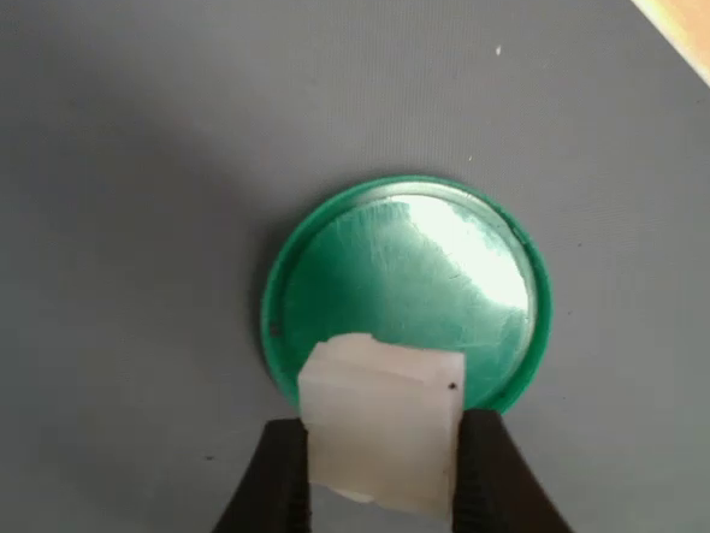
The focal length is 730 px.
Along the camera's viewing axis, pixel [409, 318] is 221 millimetres out.
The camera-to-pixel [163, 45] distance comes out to 198 millimetres.
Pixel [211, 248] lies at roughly 214 millimetres from the camera.
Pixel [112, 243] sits 211 millimetres from the camera.
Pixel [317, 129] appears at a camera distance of 207 millimetres.
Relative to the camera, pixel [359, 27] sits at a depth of 201 millimetres.
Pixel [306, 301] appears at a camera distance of 217 millimetres.
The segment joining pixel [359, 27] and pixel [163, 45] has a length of 53 millimetres.
